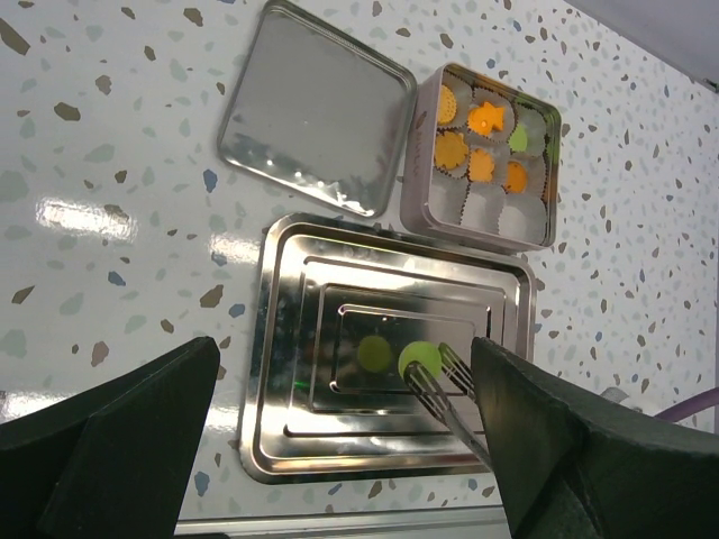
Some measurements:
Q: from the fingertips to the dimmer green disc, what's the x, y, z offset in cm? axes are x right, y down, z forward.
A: (1.8, 6.3, 31.7)
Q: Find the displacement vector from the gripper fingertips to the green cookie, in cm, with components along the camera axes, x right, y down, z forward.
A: (6.8, 7.2, 34.1)
